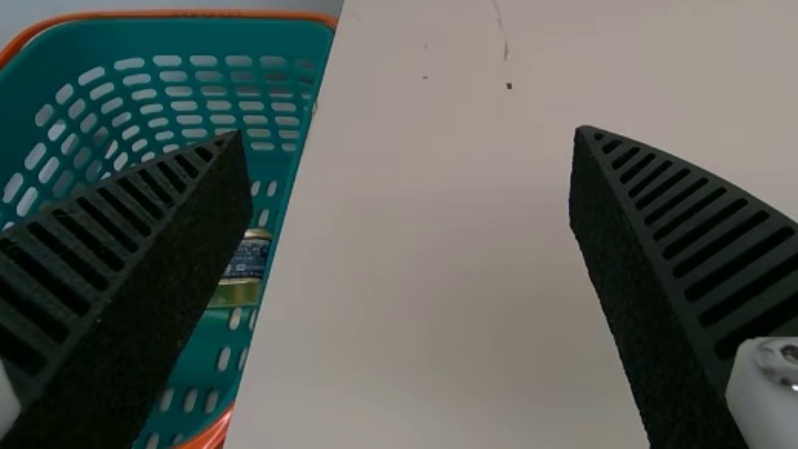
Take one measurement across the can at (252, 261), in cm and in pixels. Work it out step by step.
Physical span ≈ 7.3 cm
Opposite edges: (232, 305), (267, 231)
Span in pixels = sqrt((267 - 232)^2 + (305 - 231)^2) = 82 px
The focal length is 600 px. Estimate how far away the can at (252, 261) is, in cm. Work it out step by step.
Depth = focal length * physical span / span in pixels = 600 * 7.3 / 82 = 53.4 cm
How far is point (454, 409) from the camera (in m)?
0.271
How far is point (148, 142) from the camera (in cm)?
62.0
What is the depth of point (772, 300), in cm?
8.1
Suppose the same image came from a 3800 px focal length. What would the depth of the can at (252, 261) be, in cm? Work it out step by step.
Depth = focal length * physical span / span in pixels = 3800 * 7.3 / 82 = 338.3 cm
